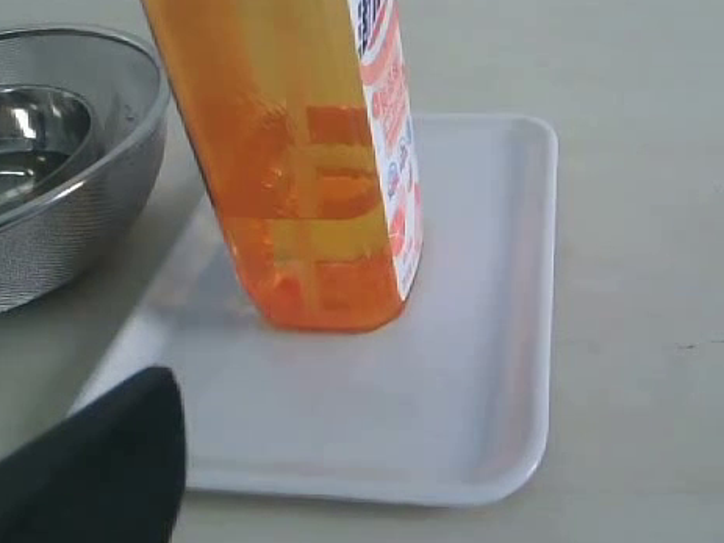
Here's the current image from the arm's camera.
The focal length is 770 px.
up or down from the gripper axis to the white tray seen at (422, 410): down
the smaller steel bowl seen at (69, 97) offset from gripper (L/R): left by 21 cm
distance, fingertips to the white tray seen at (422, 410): 21 cm
